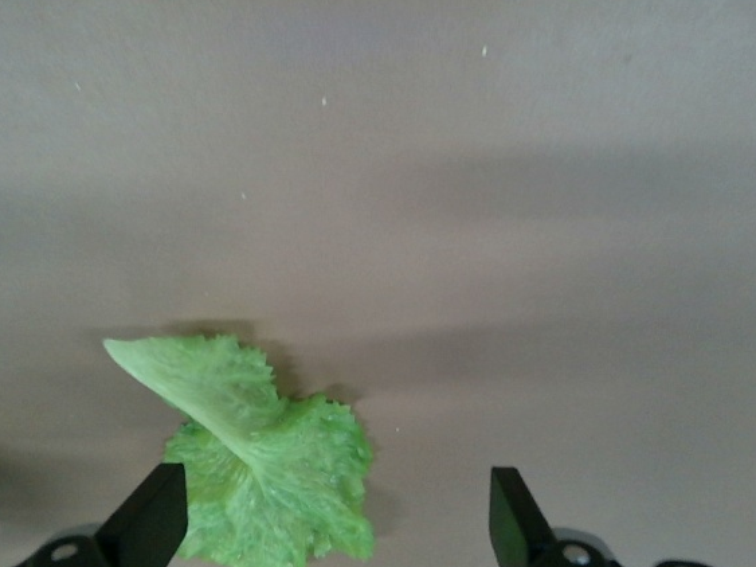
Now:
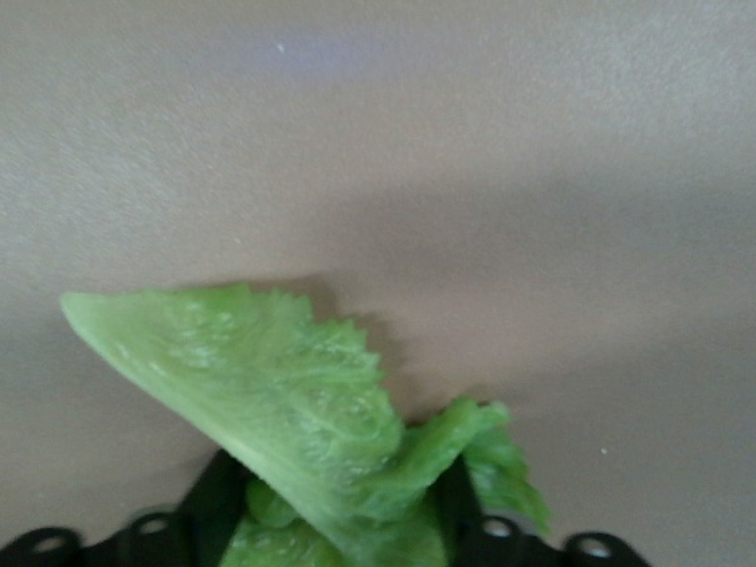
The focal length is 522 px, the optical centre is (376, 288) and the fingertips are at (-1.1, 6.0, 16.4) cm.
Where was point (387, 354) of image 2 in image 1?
[280, 363]
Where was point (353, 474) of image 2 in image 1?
[255, 425]
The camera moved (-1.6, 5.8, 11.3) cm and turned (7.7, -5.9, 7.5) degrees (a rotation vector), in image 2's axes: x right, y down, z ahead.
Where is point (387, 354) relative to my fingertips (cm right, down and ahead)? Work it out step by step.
Same point in image 1: (280, 363)
Lens distortion: small
With the camera's turn undone = (280, 363) rotated by (-7.7, 5.9, -7.5) degrees = (348, 444)
Disparity in y = 444 - 354 = 90 px
Pixels from centre = 444 - 288 = 156 px
Depth = (focal length * move down - pixels from centre * move ahead) / disparity = (522 * 5.8 - 156 * 11.3) / 90 = (3027.6 - 1762.8) / 90 = 1264.8 / 90 = 14.1 cm
Right of the camera = (x - centre x) * depth / focal length = (387 - 376) * 14.1 / 522 = 0.3 cm
Down from the camera = (y - centre y) * depth / focal length = (354 - 288) * 14.1 / 522 = 1.8 cm
From the fingertips = (right, down, depth) - fingertips = (0.3, 1.8, 14.1) - (-1.1, 6.0, 16.4) = (1.4, -4.2, -2.3) cm
If I closed now, would that point be between the fingertips? no
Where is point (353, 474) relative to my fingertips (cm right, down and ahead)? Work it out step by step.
Same point in image 1: (255, 425)
Lens distortion: small
With the camera's turn undone = (255, 425) rotated by (-7.7, 5.9, -7.5) degrees = (330, 512)
Disparity in y = 512 - 474 = 38 px
Pixels from centre = 512 - 288 = 224 px
Depth = (focal length * move down - pixels from centre * move ahead) / disparity = (522 * 5.8 - 224 * 11.3) / 38 = (3027.6 - 2531.2) / 38 = 496.4 / 38 = 13.1 cm
Right of the camera = (x - centre x) * depth / focal length = (353 - 376) * 13.1 / 522 = -0.6 cm
Down from the camera = (y - centre y) * depth / focal length = (474 - 288) * 13.1 / 522 = 4.7 cm
From the fingertips = (right, down, depth) - fingertips = (-0.6, 4.7, 13.1) - (-1.1, 6.0, 16.4) = (0.5, -1.3, -3.3) cm
If I closed now, would that point be between the fingertips? maybe
